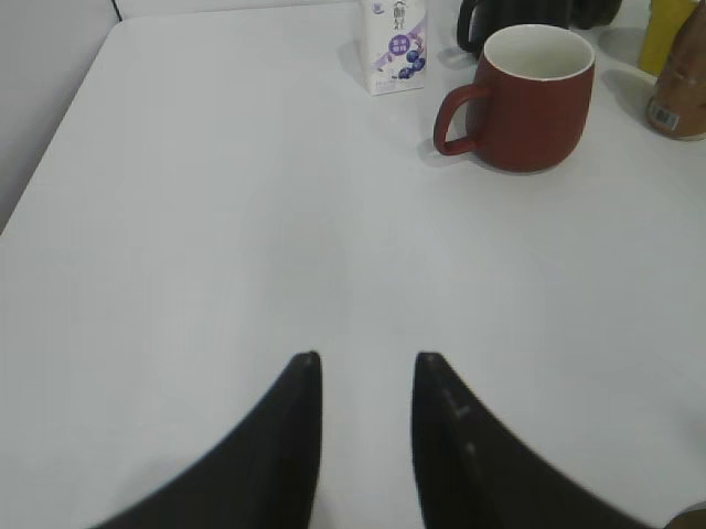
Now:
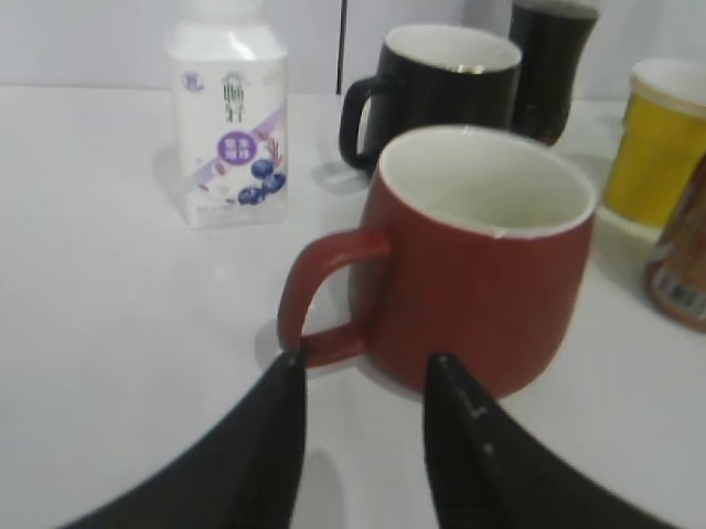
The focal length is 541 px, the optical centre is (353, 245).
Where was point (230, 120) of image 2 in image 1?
[396, 28]
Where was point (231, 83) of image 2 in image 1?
[398, 6]
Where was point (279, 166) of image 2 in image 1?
[422, 54]
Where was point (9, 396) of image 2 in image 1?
[311, 172]
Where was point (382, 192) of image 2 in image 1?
[485, 64]
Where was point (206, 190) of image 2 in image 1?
[381, 71]
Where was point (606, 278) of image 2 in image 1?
[622, 110]
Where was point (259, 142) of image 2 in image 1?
[412, 40]
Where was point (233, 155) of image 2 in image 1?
[397, 49]
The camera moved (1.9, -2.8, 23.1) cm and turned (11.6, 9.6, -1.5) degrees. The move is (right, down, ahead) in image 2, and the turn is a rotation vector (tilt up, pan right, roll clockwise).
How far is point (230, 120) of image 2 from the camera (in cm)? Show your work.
Match in image 1: (396, 28)
Lens distortion: small
Without the rotation = (396, 28) rotated by (-11.6, -9.6, 1.5) degrees = (309, 147)
Shift in x = 309 − 230 = 79 px
Pixels from centre = 309 − 353 = -44 px
Depth = (focal length × move right − pixels from centre × move ahead) / shift = (541 × 1.9 − (-44) × 23.1) / 79 = (1027.9 − (-1016.4)) / 79 = 2044.3 / 79 = 25.9 cm
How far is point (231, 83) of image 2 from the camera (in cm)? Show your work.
Match in image 1: (398, 6)
Lens distortion: small
Without the rotation = (398, 6) rotated by (-11.6, -9.6, 1.5) degrees = (311, 128)
Shift in x = 311 − 231 = 80 px
Pixels from centre = 311 − 353 = -42 px
Depth = (focal length × move right − pixels from centre × move ahead) / shift = (541 × 1.9 − (-42) × 23.1) / 80 = (1027.9 − (-970.2)) / 80 = 1998.1 / 80 = 25.0 cm
